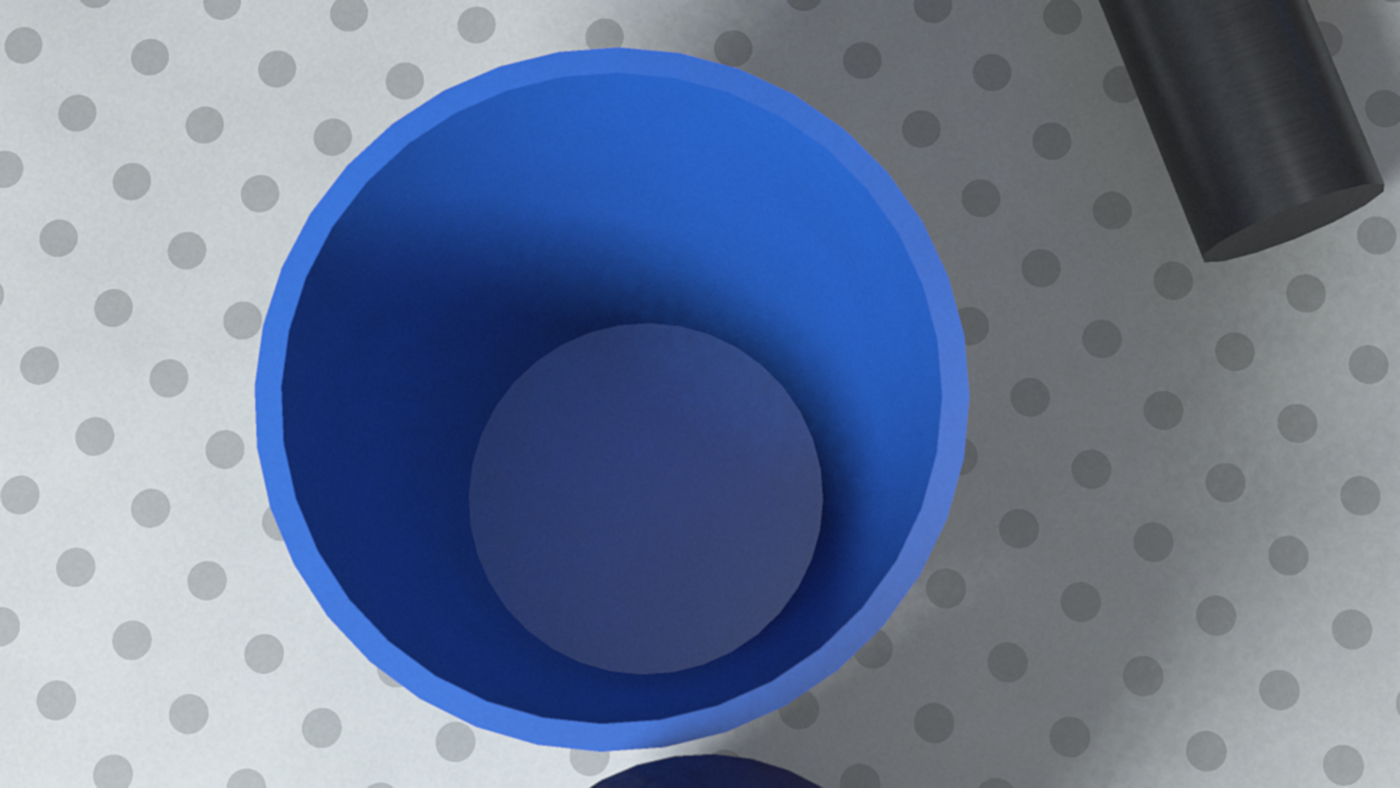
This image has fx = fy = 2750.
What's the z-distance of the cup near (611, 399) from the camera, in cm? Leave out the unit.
38.9
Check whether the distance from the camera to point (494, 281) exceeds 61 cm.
No.
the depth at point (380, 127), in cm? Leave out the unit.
40.1
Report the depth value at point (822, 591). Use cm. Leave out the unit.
35.0
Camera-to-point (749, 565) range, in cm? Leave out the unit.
38.4
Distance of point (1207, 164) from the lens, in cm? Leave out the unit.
37.4
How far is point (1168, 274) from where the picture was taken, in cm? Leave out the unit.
39.4
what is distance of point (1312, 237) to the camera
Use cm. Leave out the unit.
39.4
